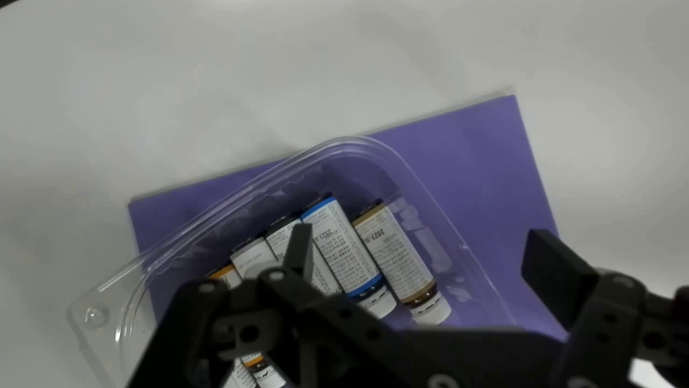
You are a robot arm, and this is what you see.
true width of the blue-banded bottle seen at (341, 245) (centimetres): 2.4
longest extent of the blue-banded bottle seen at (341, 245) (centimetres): 7.5
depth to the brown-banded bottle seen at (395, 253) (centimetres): 22.6
